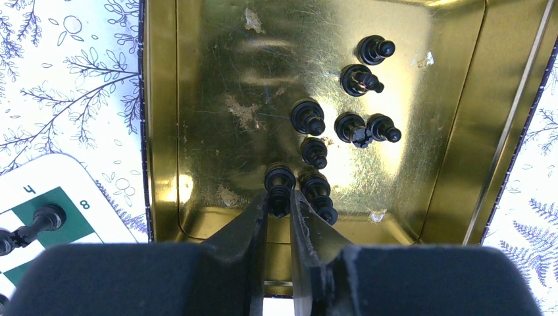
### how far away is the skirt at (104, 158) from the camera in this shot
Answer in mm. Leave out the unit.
Skirt not found

### Tell me the distance from the viewpoint to the gold tin at (197, 99). Answer in mm. Leave out the unit.
163

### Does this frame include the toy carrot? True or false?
False

### Point (116, 58) is how far from the camera in mm? Leave out the unit.
158

